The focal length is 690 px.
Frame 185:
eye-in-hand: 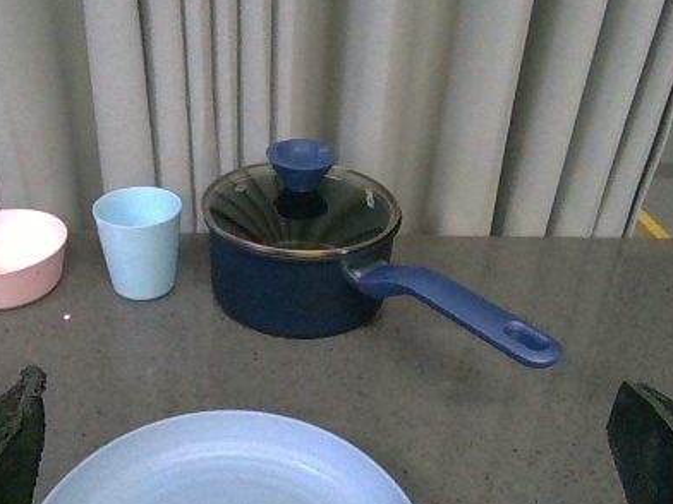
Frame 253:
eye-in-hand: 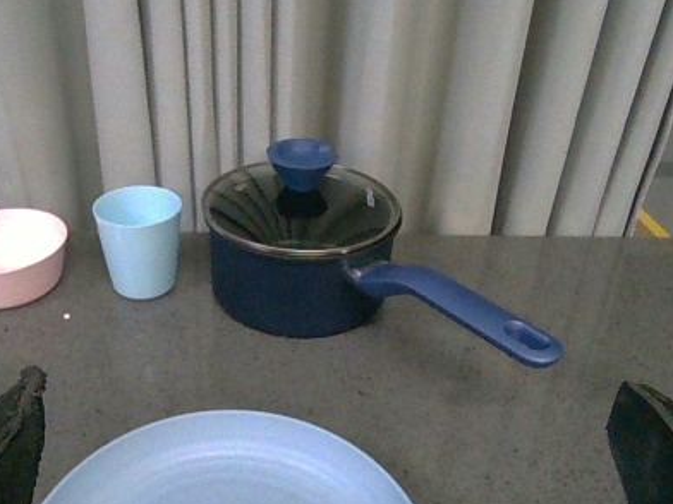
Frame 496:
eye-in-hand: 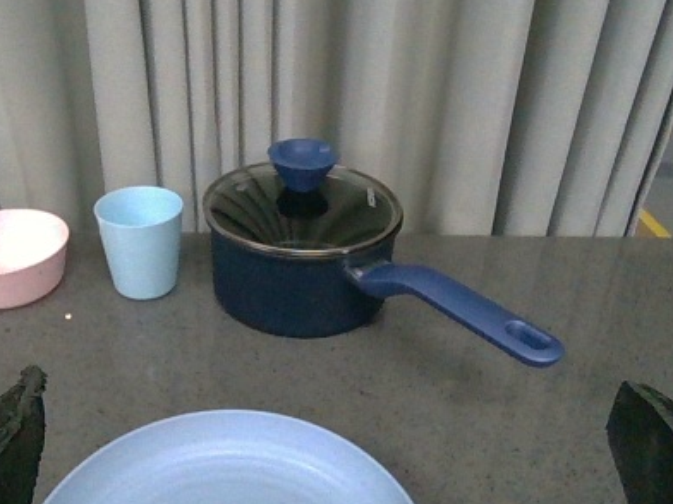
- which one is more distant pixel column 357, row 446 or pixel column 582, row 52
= pixel column 582, row 52
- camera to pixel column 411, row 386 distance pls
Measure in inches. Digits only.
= 21.0
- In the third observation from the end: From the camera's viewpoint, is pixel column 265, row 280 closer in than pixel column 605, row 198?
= yes
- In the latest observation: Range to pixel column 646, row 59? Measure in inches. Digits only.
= 26.2
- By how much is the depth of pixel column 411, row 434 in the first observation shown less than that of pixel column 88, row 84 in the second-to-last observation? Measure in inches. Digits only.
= 6.0
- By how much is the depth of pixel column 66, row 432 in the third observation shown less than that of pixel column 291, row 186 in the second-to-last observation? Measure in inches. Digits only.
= 4.4
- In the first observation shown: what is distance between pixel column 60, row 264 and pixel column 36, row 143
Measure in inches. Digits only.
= 5.1
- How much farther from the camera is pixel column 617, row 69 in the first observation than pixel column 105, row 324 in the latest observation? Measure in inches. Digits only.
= 3.7
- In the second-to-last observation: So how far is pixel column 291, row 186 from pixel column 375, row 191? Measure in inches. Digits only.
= 3.3
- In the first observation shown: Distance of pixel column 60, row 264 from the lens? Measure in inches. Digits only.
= 23.9
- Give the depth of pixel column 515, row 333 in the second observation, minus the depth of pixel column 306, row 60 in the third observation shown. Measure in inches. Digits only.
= -8.0
